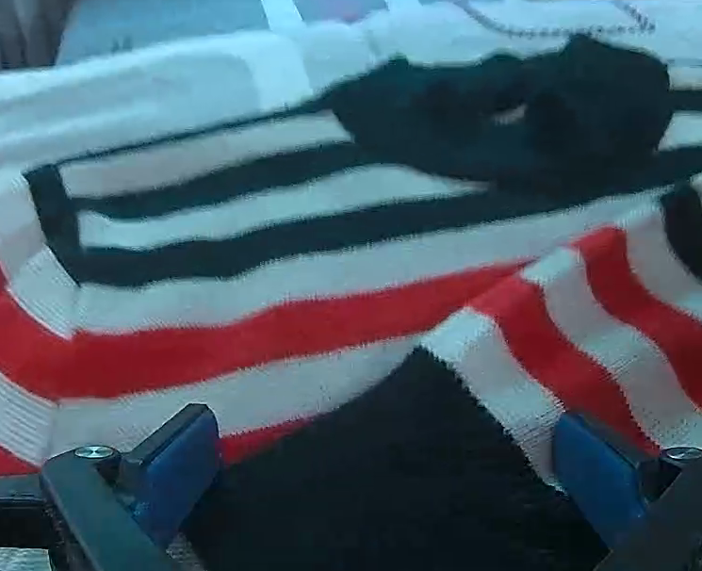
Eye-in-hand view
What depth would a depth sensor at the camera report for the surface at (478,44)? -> 0.330 meters
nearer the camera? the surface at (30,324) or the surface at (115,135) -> the surface at (30,324)
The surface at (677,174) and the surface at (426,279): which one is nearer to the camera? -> the surface at (426,279)
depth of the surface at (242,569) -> 0.145 meters
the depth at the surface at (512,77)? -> 0.300 meters
